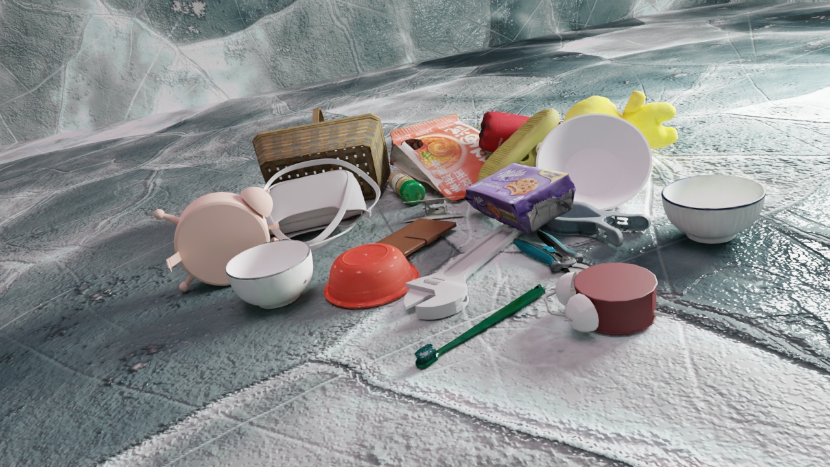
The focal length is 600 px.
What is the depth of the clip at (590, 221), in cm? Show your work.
Edges: (544, 228), (649, 220)
Actual span ≈ 15.1 cm
Span in the image = √((649 - 544)² + (228 - 220)²) = 105 px
Distance = focal length × actual span / span in the image = 600 × 15.1 / 105 = 86.3 cm
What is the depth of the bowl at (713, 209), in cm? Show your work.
Edges: (663, 206), (763, 206)
Actual span ≈ 12.8 cm
Span in the image = 763 - 663 = 100 px
Distance = focal length × actual span / span in the image = 600 × 12.8 / 100 = 76.8 cm
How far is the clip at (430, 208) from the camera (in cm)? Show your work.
Edges: (404, 221), (464, 216)
Actual span ≈ 10.0 cm
Span in the image = √((464 - 404)² + (221 - 216)²) = 60 px
Distance = focal length × actual span / span in the image = 600 × 10.0 / 60 = 100.0 cm
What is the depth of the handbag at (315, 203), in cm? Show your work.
Edges: (263, 189), (380, 189)
Actual span ≈ 19.3 cm
Span in the image = 380 - 263 = 117 px
Distance = focal length × actual span / span in the image = 600 × 19.3 / 117 = 99.0 cm
